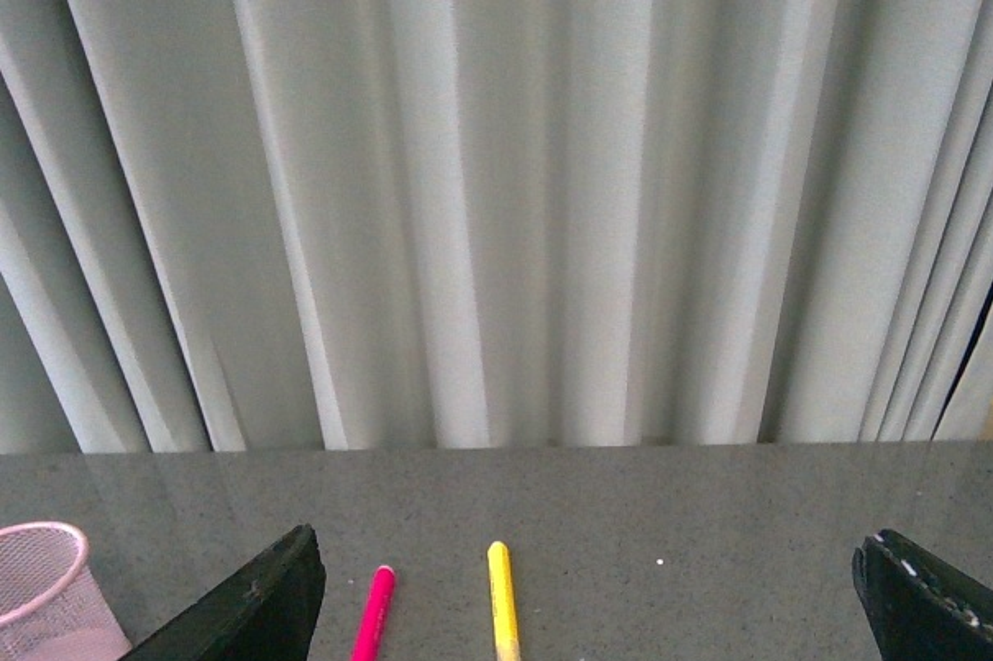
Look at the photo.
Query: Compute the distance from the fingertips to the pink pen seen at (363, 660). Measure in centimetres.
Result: 36.9 centimeters
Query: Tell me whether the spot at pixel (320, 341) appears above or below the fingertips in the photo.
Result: above
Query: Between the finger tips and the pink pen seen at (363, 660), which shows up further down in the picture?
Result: the pink pen seen at (363, 660)
